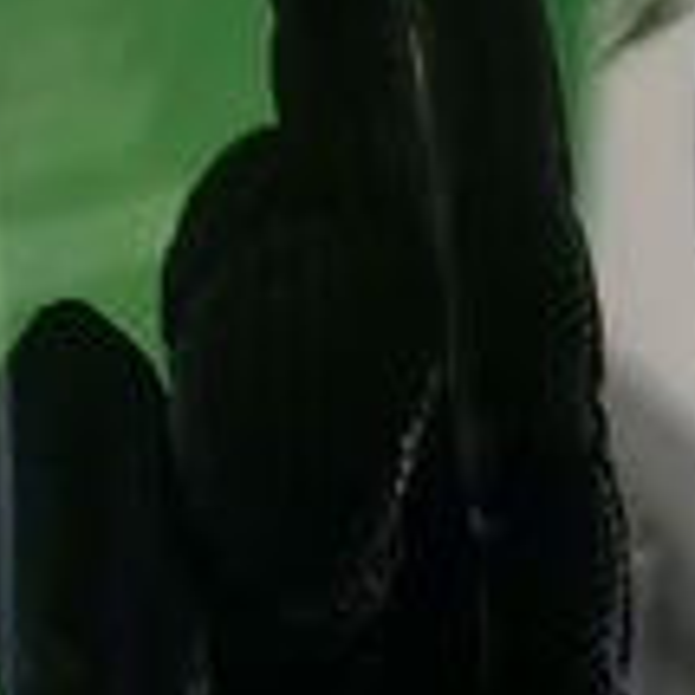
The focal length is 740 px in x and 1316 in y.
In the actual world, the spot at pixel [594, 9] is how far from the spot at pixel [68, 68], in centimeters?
About 95.8 centimeters

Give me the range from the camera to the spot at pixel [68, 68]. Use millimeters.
About 1135 millimeters

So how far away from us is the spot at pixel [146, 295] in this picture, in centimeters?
About 125.7 centimeters

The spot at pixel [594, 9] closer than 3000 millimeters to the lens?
Yes

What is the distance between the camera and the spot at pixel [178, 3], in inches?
About 46.6 inches

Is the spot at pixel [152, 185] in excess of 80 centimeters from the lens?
Yes

